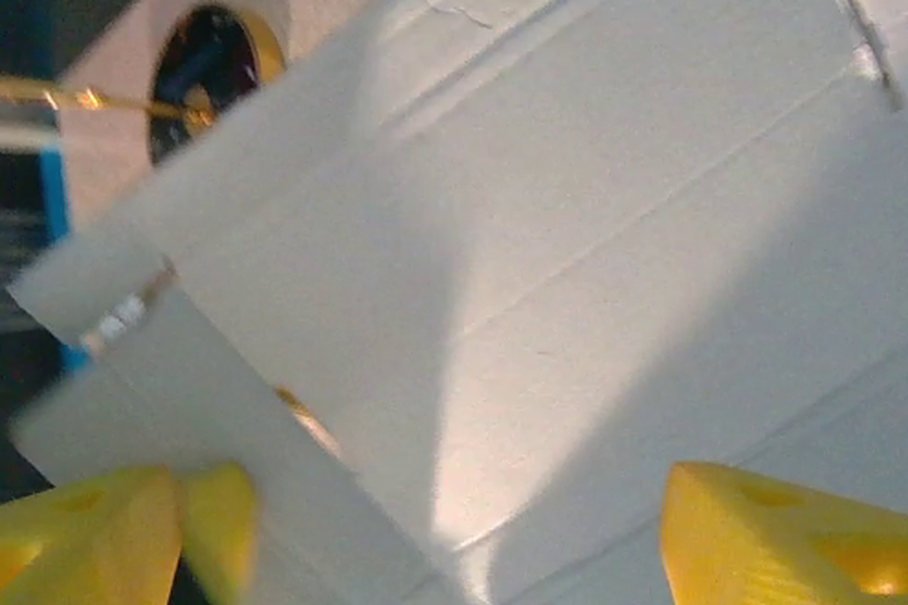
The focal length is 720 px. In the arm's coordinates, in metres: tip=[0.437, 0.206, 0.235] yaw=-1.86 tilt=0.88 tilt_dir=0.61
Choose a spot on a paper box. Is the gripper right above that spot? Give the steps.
Paper box: at (608, 209)
Where the gripper would land: (805, 360)
Error right in the picture ~ -0.033 m
Error up in the picture ~ 0.045 m
Picture right, in the arm's axes = (cos(yaw), sin(yaw)) = (cos(-1.86), sin(-1.86)) = (-0.285, -0.958)
Picture up, in the arm's axes = (-sin(yaw), cos(yaw)) = (0.958, -0.285)
Move = error right * picture right + error up * picture up = -0.033 * (-0.285, -0.958) + 0.045 * (0.958, -0.285) = (0.053, 0.019) m
Target = tip + move = (0.437, 0.206) + (0.053, 0.019) = (0.490, 0.225) m
Length of the move = sqrt(0.053**2 + 0.019**2) = 0.056 m
Lined up (within 0.02 m)? 0.056 >= 0.02, so no
